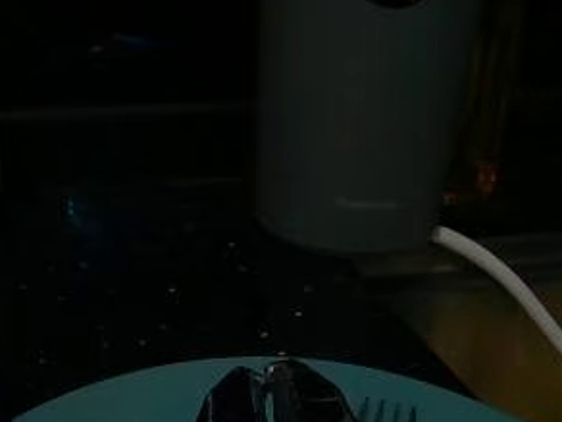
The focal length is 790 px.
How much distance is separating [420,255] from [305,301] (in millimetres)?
119

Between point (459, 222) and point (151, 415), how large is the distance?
11.81 inches

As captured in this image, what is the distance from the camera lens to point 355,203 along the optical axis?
42.6 cm

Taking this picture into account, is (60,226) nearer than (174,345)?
No

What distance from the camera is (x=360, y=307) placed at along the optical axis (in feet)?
1.268

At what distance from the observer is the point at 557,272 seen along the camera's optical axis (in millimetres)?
515

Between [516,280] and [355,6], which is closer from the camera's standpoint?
[355,6]

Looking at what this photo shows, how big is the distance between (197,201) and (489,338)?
20.4 cm

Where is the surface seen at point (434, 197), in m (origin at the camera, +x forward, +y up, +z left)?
(0.447, 0.007, -0.085)

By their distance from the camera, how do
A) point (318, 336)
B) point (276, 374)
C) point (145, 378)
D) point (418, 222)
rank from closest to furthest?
point (276, 374), point (145, 378), point (318, 336), point (418, 222)

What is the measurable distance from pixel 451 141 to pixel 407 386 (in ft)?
0.643

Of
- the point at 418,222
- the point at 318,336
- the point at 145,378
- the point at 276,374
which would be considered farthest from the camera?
the point at 418,222

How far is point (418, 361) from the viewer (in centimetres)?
34.5

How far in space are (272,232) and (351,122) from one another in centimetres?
8.4

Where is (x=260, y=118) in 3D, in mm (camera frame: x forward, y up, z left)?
(445, 52, 12)

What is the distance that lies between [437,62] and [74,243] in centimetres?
21.7

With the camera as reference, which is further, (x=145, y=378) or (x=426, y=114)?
(x=426, y=114)

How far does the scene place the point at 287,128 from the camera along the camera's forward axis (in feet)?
1.395

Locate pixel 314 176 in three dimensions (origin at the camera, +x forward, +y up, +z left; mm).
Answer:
(425, 18, -17)

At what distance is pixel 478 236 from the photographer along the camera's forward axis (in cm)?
50.4

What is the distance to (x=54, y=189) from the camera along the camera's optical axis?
50.1 cm

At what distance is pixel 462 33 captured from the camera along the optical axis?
406mm

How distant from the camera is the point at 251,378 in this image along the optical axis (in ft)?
0.336
